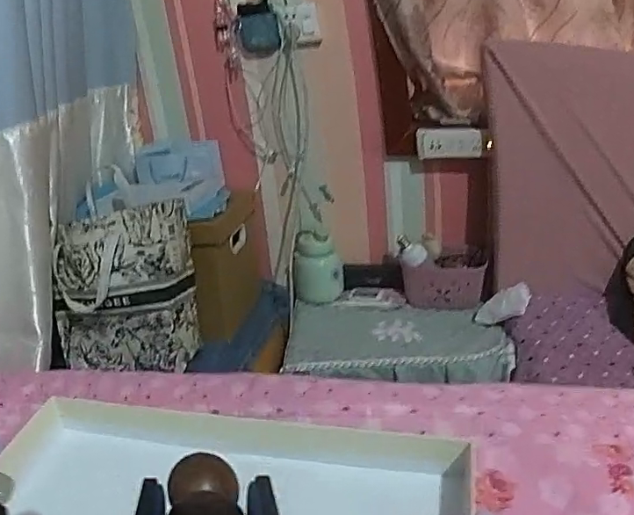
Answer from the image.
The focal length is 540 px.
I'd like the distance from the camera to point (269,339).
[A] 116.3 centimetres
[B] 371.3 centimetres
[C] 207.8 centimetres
[A]

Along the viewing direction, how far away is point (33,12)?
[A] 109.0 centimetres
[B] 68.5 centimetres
[B]

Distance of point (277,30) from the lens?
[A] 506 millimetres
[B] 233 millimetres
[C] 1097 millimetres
[C]

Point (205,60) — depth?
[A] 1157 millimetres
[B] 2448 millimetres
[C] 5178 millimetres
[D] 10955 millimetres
[A]

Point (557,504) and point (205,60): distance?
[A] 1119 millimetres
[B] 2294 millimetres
[A]

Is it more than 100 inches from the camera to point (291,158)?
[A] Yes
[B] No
[B]

